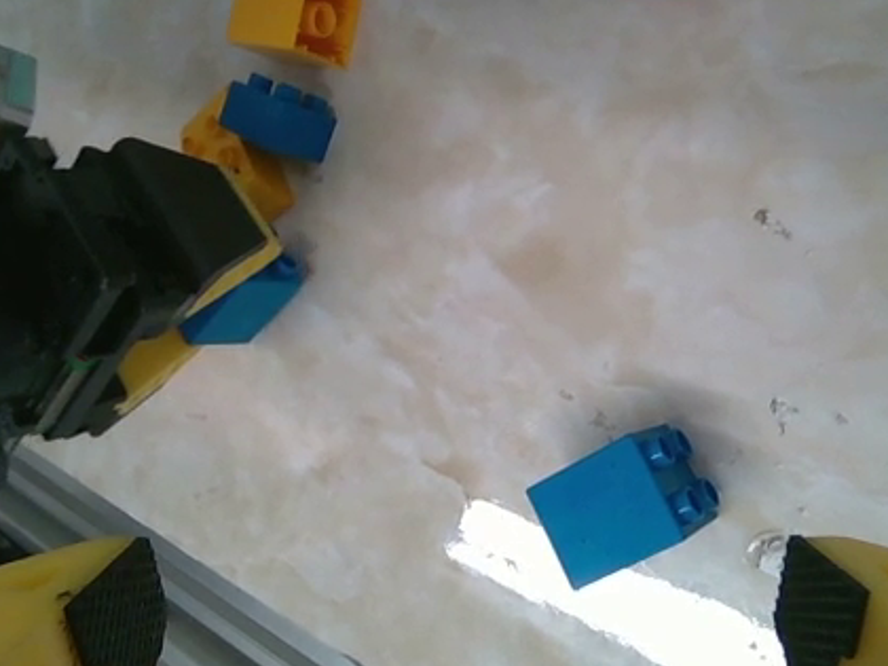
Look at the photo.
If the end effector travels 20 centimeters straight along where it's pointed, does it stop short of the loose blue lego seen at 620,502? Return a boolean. false
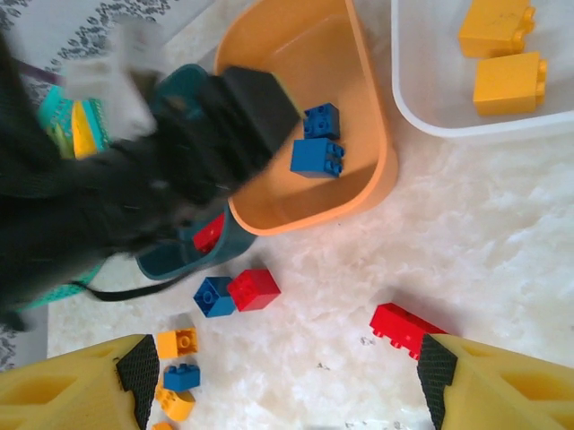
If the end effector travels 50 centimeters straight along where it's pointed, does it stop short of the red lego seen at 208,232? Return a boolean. false
